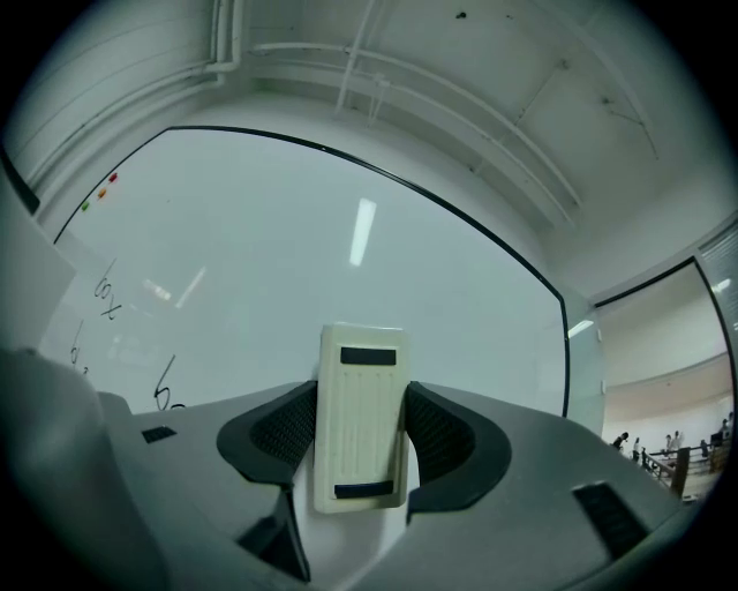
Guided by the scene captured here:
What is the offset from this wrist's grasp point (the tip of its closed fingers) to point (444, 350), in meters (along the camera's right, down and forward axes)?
(0.082, 0.001, 0.052)

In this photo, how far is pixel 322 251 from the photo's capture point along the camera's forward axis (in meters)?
0.169

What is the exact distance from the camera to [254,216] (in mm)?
166

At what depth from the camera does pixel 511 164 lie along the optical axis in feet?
3.386

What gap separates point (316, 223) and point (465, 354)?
0.212m

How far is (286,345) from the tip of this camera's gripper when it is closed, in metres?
0.064

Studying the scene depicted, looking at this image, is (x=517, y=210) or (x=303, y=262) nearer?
(x=303, y=262)

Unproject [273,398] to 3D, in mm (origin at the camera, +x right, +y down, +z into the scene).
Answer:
(-43, 47, 66)

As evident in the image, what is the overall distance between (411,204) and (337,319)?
19.5cm

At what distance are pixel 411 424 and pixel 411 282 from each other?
131 mm

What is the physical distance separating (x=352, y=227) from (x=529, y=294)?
304mm

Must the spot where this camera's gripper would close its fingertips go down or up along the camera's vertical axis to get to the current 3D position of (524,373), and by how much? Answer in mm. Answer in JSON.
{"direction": "down", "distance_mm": 49}

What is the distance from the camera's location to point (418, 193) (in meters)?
0.250

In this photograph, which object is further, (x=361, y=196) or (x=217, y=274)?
(x=361, y=196)

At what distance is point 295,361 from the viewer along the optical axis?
0.413 feet

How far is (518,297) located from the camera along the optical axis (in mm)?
221

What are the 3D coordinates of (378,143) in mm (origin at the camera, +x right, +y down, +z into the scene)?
(76, -1110, 1043)

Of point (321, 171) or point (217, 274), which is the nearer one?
point (217, 274)

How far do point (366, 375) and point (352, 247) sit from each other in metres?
0.131

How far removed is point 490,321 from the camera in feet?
0.615

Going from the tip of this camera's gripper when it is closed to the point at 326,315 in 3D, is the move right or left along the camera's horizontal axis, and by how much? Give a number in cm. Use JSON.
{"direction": "left", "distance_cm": 2.8}

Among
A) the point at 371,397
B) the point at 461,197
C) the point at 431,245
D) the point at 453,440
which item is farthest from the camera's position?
the point at 461,197

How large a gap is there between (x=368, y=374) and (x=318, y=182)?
23.8 centimetres

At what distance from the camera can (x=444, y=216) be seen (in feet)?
0.798

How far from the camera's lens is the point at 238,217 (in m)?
0.161

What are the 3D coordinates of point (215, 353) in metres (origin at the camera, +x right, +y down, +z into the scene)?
(-0.124, 0.048, 0.111)

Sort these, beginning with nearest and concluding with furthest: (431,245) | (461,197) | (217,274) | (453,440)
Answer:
1. (453,440)
2. (217,274)
3. (431,245)
4. (461,197)
